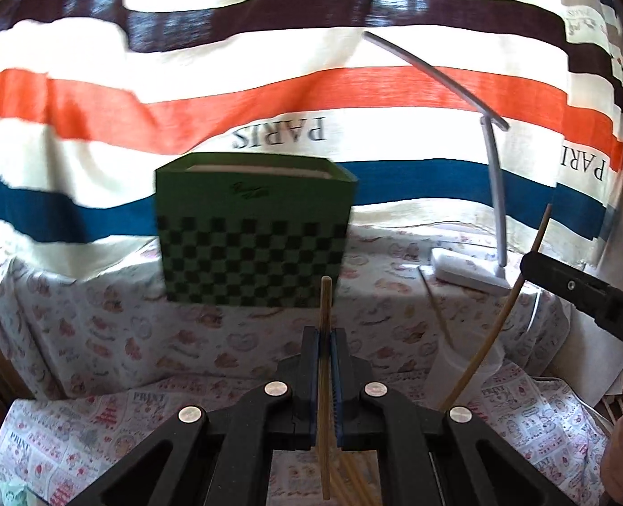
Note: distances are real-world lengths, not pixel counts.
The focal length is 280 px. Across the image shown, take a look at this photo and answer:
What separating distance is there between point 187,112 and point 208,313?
0.220m

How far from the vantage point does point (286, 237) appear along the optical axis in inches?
9.34

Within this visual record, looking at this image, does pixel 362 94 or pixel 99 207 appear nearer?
pixel 99 207

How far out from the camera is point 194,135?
262 millimetres

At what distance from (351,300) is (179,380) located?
0.831ft

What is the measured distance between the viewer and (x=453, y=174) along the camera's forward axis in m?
0.366

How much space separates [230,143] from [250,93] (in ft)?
0.291

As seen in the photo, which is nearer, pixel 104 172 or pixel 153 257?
pixel 104 172

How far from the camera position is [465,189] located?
0.372 meters

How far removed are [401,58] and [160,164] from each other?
334mm

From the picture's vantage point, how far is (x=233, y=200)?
0.708 feet

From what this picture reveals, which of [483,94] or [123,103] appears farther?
[483,94]

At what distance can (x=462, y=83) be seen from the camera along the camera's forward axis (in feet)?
0.952

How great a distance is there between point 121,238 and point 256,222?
20.3 centimetres

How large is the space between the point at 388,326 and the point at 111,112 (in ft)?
1.337

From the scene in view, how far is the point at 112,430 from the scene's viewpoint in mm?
227

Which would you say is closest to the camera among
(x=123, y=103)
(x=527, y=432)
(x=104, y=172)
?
(x=123, y=103)

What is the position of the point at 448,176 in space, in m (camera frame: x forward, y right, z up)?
(0.369, 0.206, 0.117)

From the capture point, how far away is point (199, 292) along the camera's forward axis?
252 mm

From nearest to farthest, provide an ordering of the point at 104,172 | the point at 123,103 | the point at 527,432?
the point at 123,103, the point at 104,172, the point at 527,432

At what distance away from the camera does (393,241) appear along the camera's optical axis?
413mm

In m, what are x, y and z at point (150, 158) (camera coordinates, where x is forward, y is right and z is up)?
(0.249, -0.173, 0.103)

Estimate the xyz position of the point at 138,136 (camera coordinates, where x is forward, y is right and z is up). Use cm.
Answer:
(22.9, -18.1, 12.3)
